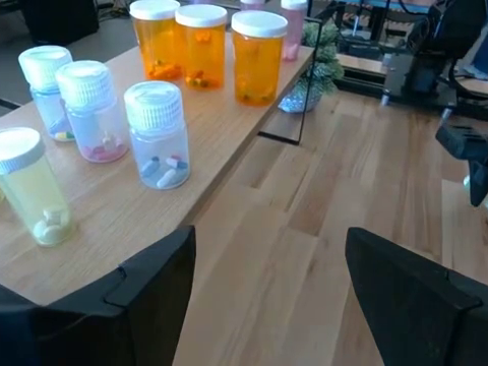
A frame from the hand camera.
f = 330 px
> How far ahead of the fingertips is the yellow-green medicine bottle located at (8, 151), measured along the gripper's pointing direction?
4.4 cm
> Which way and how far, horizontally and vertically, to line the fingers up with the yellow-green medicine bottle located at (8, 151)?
Left 11.6 cm; up 2.0 cm
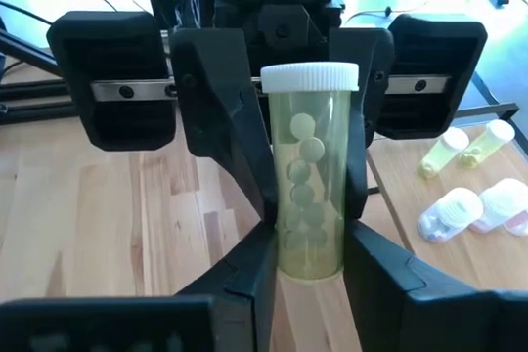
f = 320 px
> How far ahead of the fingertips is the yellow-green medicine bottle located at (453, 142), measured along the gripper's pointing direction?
21.0 cm
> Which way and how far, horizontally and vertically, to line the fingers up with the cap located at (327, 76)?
Right 0.2 cm; up 5.1 cm
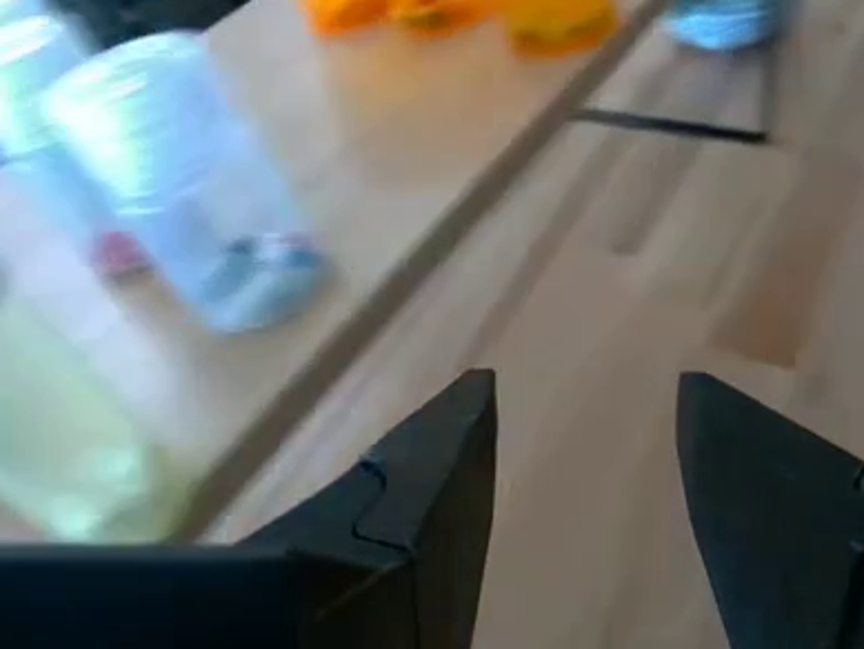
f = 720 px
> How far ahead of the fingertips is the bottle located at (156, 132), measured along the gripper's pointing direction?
4.2 cm
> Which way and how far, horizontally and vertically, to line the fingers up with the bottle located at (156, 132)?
Left 8.2 cm; up 3.6 cm
